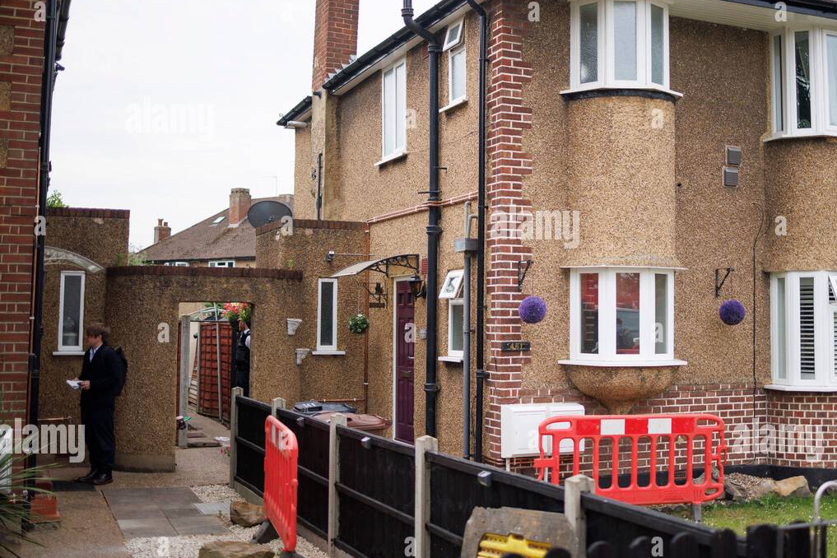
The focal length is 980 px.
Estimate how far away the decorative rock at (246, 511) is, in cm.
1000.8
